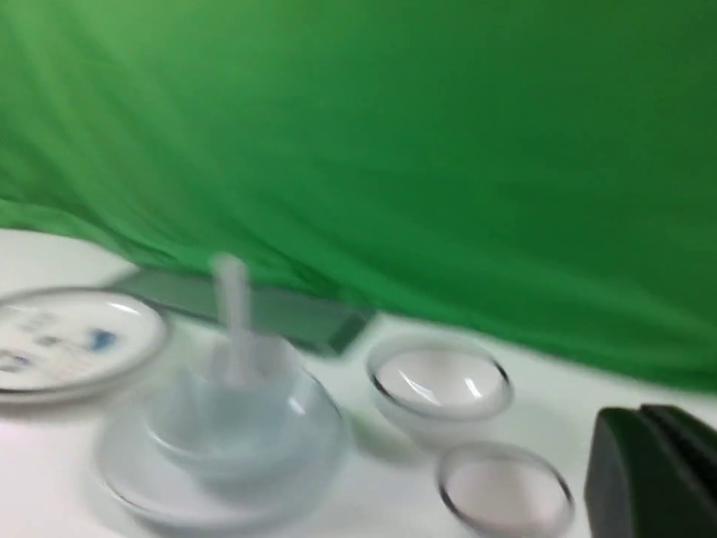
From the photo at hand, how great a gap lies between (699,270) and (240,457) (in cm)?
44.6

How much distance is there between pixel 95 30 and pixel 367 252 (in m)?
0.396

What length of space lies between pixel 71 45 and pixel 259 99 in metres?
0.248

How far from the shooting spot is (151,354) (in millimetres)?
598

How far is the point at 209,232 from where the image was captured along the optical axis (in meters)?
0.801

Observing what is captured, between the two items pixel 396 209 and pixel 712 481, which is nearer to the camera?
pixel 712 481

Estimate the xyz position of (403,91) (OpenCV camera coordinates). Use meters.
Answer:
(0.045, -0.174, 0.667)

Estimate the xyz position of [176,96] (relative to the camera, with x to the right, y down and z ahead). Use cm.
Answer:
(-20.1, -19.0, 76.7)

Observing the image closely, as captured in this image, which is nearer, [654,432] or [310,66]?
[654,432]

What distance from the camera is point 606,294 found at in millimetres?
652

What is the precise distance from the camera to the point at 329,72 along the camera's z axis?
0.691 metres

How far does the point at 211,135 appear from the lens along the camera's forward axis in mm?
763

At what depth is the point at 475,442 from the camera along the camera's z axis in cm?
55.0

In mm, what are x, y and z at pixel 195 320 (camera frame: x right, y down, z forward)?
(-166, 52, 699)

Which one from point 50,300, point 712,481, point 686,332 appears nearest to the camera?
point 712,481

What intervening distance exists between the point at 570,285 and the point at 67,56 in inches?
24.49

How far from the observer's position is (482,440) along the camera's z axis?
0.553m

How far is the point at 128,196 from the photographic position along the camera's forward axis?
2.721ft

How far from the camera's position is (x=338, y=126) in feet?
2.310

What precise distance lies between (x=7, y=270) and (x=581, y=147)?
619 mm

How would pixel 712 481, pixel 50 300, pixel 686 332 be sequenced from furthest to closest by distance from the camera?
pixel 50 300 > pixel 686 332 > pixel 712 481

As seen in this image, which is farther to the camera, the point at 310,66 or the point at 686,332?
the point at 310,66

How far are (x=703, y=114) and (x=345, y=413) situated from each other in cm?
40.0
